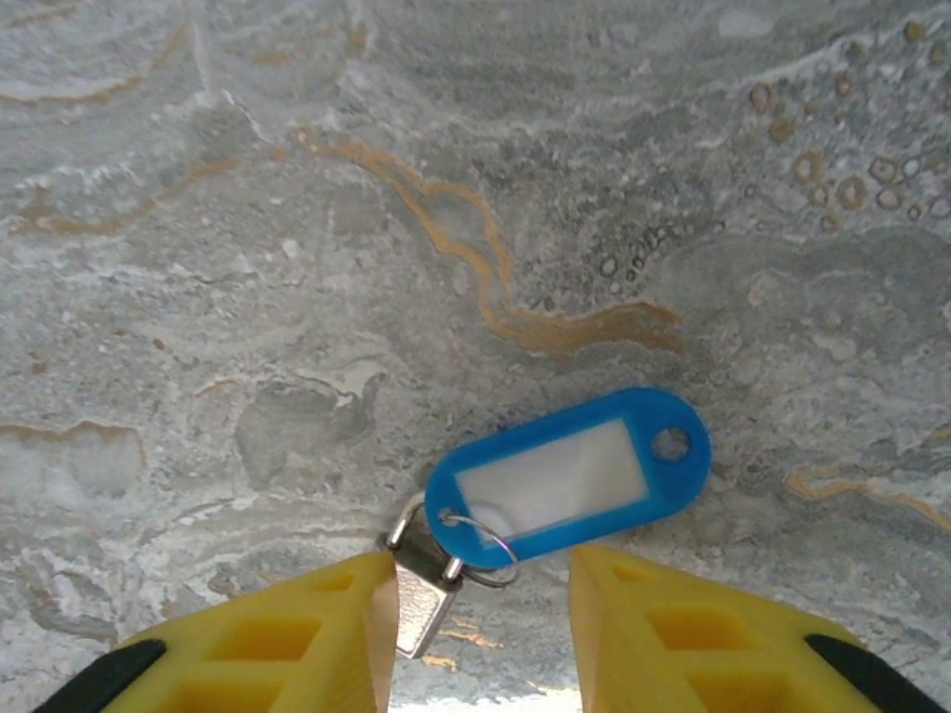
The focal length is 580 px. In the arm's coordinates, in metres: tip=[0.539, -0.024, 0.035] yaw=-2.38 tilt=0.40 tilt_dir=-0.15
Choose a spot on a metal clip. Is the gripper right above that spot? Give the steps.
Metal clip: pixel (425, 587)
Spot straight below the gripper: (494, 556)
Offset right in the picture: about -0.014 m
Offset up in the picture: about -0.009 m
Picture right, in the arm's axes = (cos(yaw), sin(yaw)) = (cos(-2.38), sin(-2.38)) = (-0.724, -0.690)
Picture up, in the arm's axes = (-sin(yaw), cos(yaw)) = (0.690, -0.724)
Move = offset right * picture right + offset up * picture up = -0.014 * (-0.724, -0.690) + (-0.009) * (0.690, -0.724) = (0.004, 0.016) m
New position = tip + move = (0.539, -0.024) + (0.004, 0.016) = (0.543, -0.008) m
Distance to move = sqrt(0.004^2 + 0.016^2) = 0.016 m
Lined up (within 0.02 m)? 0.016 < 0.02, so yes
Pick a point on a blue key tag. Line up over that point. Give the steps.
Blue key tag: pixel (572, 474)
Spot straight below the gripper: (494, 556)
Offset right in the picture: about 0.013 m
Offset up in the picture: about 0.015 m
Picture right, in the arm's axes = (cos(yaw), sin(yaw)) = (cos(-2.38), sin(-2.38)) = (-0.724, -0.690)
Picture up, in the arm's axes = (-sin(yaw), cos(yaw)) = (0.690, -0.724)
Move = offset right * picture right + offset up * picture up = 0.013 * (-0.724, -0.690) + 0.015 * (0.690, -0.724) = (0.001, -0.020) m
New position = tip + move = (0.539, -0.024) + (0.001, -0.020) = (0.540, -0.044) m
Distance to move = sqrt(0.001^2 + (-0.020)^2) = 0.02002 m
Lined up before the move (within 0.02 m)? 0.02002 >= 0.02, so no
